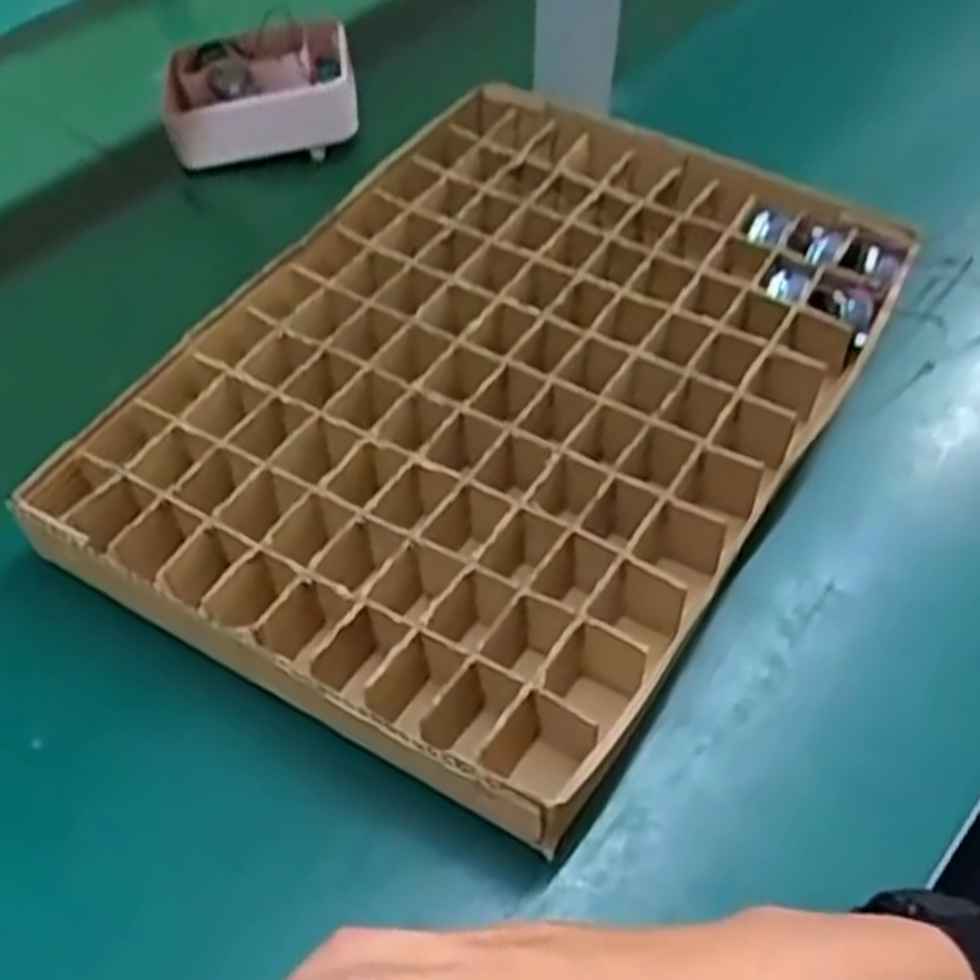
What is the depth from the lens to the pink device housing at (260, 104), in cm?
73.1
